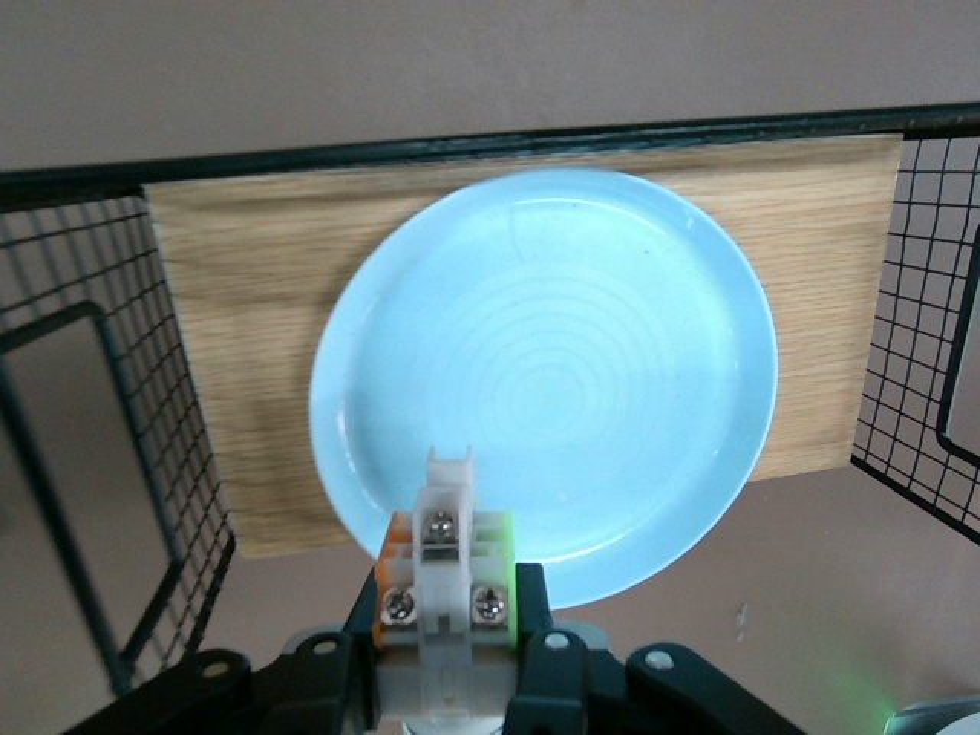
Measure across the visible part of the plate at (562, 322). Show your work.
Actual size ≈ 18.7 cm
Edges: (332, 316), (763, 440)
Size in pixels = √((763 − 332)² + (440 − 316)²) = 448 px
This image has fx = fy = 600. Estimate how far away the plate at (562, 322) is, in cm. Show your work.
Depth = focal length × actual size / size in pixels = 600 × 18.7 / 448 = 25.0 cm
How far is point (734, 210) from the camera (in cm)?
24.0
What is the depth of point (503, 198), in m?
0.217
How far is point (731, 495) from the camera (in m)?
0.261
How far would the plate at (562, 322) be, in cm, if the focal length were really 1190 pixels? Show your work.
Depth = focal length × actual size / size in pixels = 1190 × 18.7 / 448 = 49.7 cm
